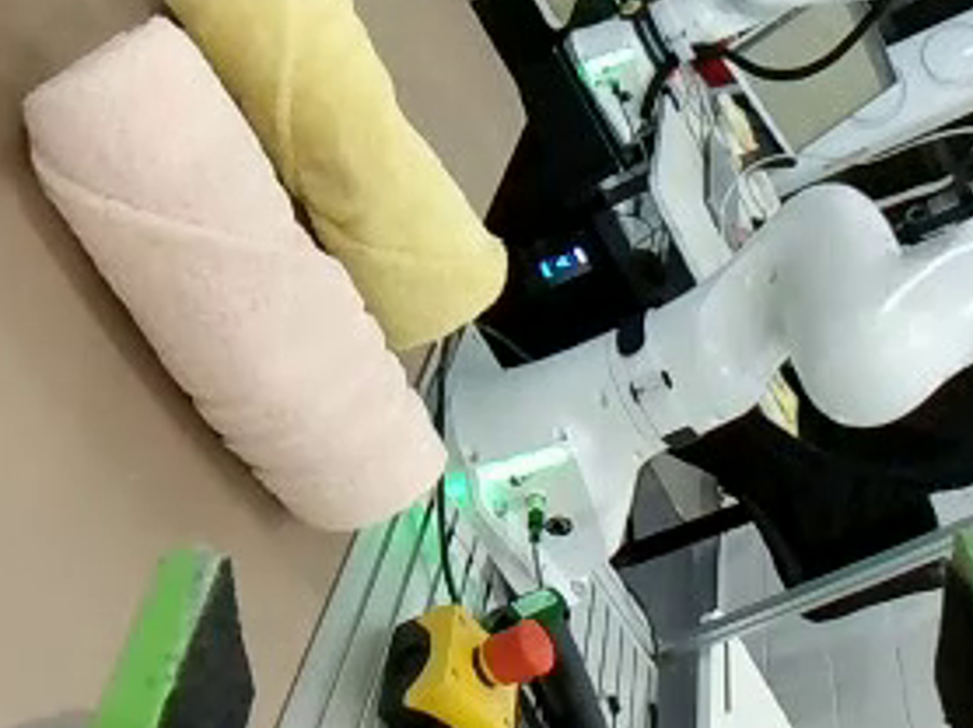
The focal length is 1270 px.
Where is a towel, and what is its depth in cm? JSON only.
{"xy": [152, 166], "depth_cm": 43.3}
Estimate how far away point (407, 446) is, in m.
0.497
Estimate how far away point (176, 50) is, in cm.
45.4
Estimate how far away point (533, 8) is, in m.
2.015
